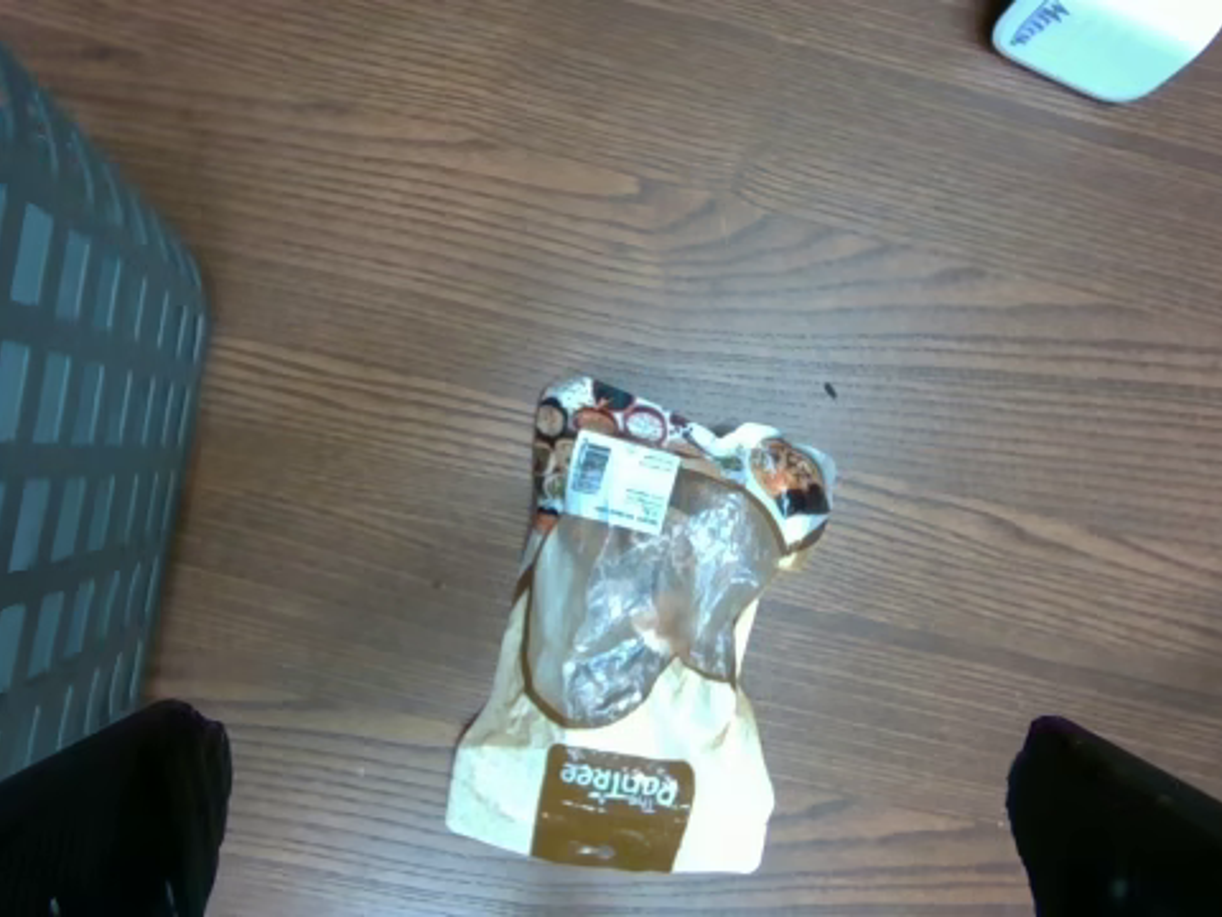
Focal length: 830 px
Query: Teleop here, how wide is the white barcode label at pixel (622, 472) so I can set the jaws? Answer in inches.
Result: 1.8 in
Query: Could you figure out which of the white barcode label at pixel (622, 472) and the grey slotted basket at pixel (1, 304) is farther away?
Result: the white barcode label
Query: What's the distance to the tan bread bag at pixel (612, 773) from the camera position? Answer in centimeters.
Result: 37.4 cm
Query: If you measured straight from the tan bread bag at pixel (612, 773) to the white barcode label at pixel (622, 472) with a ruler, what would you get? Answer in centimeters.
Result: 13.6 cm
